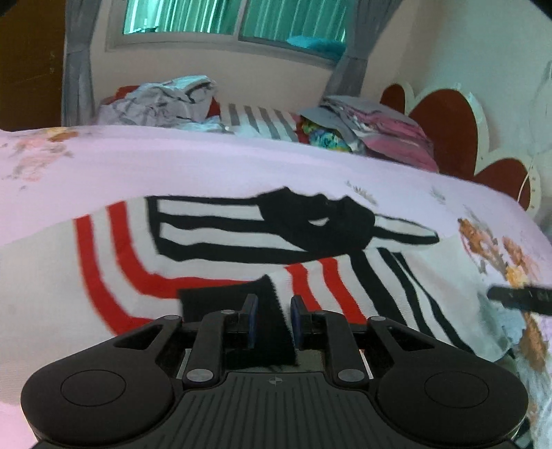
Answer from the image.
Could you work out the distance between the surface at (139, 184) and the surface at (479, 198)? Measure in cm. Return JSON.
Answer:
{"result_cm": 76.0}
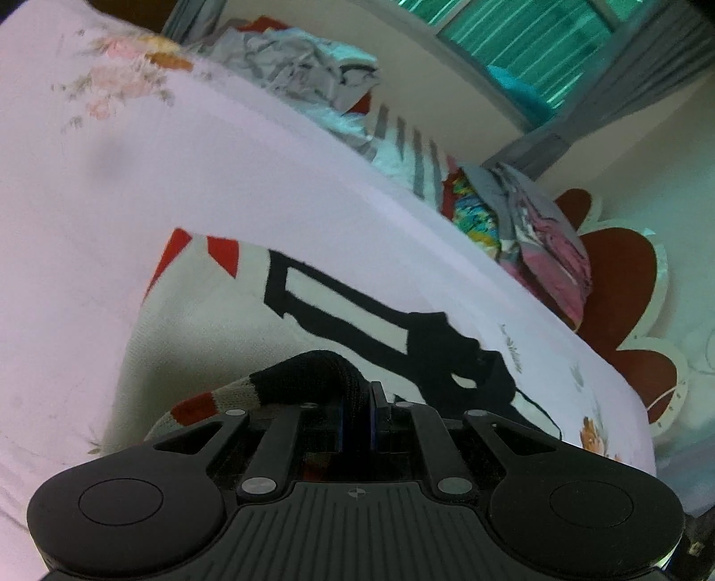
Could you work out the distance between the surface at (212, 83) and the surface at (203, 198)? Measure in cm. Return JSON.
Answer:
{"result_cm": 18.2}
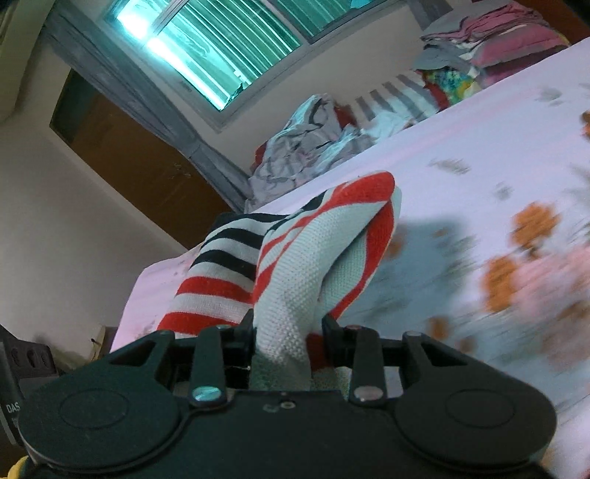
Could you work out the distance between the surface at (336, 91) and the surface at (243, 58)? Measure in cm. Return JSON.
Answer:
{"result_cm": 69.0}
